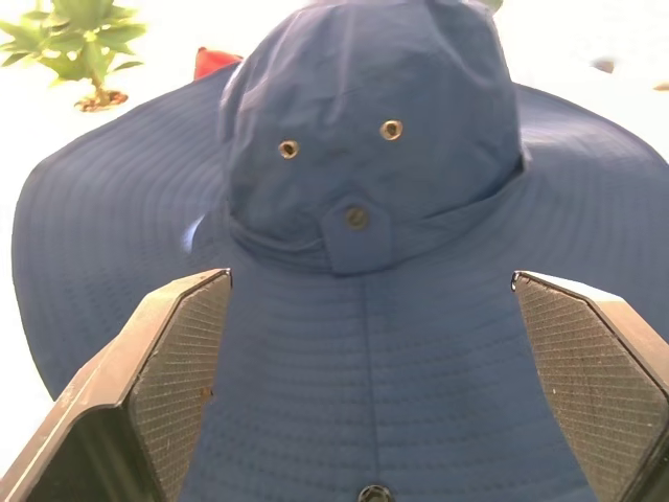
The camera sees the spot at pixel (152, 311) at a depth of 2.9 inches.
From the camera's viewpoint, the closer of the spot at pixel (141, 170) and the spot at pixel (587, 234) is the spot at pixel (587, 234).
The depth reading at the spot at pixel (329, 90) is 5.9 inches.
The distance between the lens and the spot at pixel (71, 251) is 6.9 inches.
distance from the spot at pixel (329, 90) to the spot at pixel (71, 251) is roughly 5.1 inches
